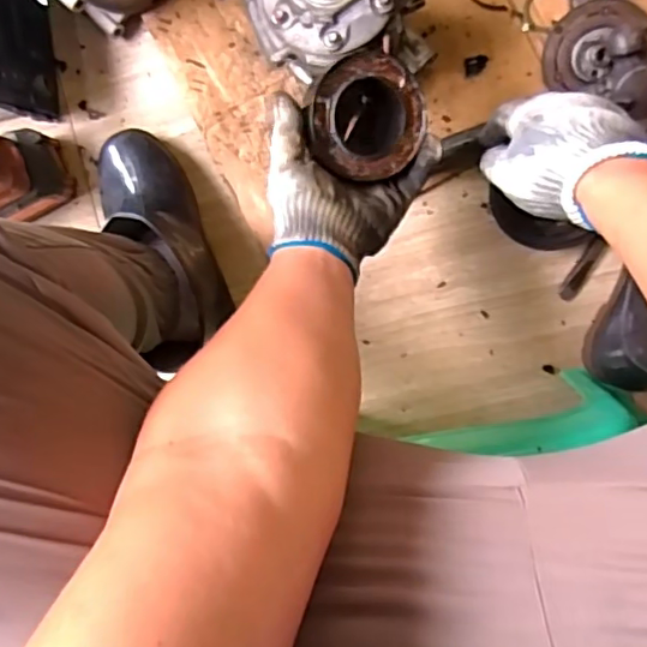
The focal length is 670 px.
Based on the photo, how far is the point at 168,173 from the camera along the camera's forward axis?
67.8cm

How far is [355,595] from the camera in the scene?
1.013ft

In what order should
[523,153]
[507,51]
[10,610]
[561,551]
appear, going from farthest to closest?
[507,51] → [523,153] → [561,551] → [10,610]

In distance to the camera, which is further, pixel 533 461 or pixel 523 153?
pixel 523 153

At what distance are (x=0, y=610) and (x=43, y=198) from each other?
49.2 cm

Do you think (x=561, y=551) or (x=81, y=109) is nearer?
(x=561, y=551)

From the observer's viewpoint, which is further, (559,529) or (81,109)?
(81,109)

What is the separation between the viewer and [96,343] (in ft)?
1.089

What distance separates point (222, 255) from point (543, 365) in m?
0.351

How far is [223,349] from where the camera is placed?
0.349m

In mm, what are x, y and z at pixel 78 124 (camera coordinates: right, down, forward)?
(-277, -225, 729)

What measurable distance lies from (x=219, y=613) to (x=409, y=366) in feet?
1.655

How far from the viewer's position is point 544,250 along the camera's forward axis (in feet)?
2.290

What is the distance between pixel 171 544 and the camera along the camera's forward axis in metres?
0.239

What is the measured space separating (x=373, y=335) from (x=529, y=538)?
15.44 inches

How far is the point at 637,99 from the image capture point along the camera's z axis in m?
0.626

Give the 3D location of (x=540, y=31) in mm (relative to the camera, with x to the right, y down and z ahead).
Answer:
(207, -283, 670)

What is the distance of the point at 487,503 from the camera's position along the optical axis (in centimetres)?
34.4

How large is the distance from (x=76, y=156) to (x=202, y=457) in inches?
21.77

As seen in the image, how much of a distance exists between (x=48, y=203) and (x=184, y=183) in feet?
0.480

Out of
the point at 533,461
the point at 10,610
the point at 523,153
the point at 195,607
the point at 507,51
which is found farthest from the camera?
the point at 507,51

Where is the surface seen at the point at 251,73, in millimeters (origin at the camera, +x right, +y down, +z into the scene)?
(-78, -265, 704)

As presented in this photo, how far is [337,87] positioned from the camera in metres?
0.504
